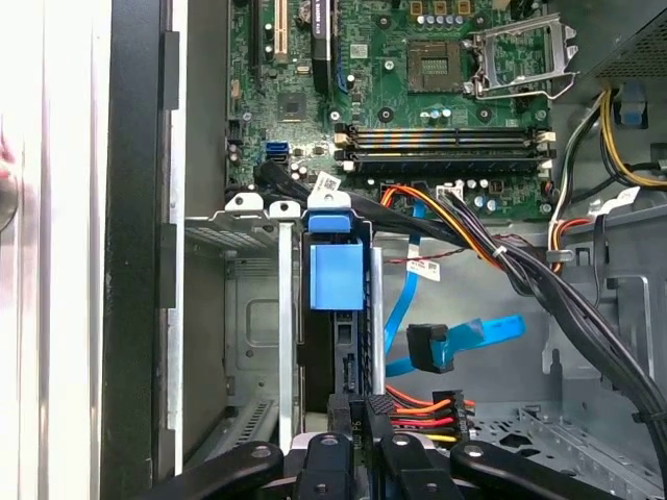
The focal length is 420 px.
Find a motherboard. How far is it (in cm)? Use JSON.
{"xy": [352, 93], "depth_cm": 31.4}
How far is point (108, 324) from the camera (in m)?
0.15
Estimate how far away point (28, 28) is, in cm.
33.9
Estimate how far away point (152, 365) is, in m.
0.15
